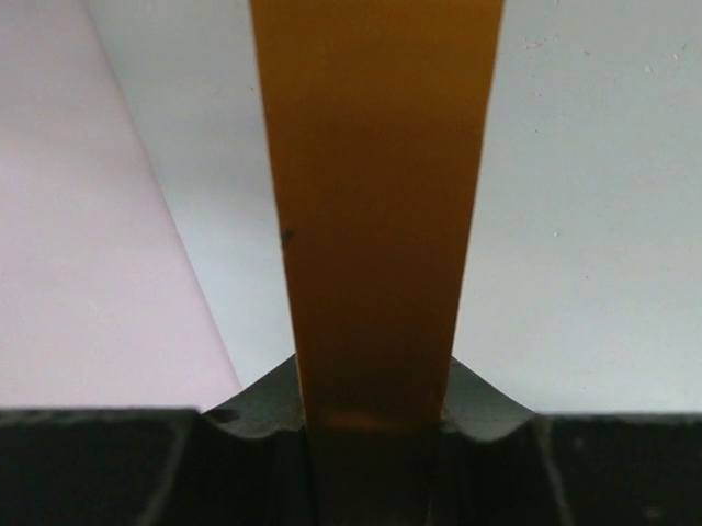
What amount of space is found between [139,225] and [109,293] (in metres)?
0.096

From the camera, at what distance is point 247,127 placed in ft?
1.546

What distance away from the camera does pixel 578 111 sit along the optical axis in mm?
272

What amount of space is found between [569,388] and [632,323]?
0.299ft

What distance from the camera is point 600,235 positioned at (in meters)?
0.301

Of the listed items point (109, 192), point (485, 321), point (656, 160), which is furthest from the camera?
point (109, 192)

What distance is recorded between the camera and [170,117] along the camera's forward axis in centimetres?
54.8

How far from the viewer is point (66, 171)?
0.563 meters

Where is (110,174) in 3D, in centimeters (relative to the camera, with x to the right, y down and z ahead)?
(-29.7, -11.0, 60.3)

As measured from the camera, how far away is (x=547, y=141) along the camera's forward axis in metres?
0.292

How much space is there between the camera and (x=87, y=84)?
1.851 feet

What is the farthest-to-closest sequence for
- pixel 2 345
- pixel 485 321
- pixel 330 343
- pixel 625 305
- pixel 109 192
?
pixel 109 192 > pixel 2 345 > pixel 485 321 > pixel 625 305 > pixel 330 343

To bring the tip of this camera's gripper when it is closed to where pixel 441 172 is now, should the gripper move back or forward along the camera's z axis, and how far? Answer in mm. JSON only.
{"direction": "back", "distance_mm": 100}

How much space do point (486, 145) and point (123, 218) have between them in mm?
493

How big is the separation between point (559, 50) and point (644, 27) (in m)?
0.043

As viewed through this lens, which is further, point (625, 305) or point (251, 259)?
point (251, 259)

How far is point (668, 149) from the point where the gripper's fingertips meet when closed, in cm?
21.6

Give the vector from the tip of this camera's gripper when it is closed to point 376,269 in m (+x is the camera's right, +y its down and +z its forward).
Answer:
(-0.005, -0.019, -0.092)

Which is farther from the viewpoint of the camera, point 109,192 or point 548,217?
point 109,192

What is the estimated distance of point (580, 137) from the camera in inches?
10.96

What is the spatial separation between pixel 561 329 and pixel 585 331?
1.8 cm

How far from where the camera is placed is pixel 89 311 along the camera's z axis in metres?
0.612

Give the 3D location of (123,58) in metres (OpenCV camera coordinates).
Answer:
(-0.257, -0.233, 0.550)

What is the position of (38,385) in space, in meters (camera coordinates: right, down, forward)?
(-0.371, 0.146, 0.583)

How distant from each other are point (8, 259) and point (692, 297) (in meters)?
0.641

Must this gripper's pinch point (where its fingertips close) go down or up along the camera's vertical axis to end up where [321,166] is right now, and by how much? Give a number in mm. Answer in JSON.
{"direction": "up", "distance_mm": 30}

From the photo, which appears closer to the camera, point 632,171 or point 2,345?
point 632,171
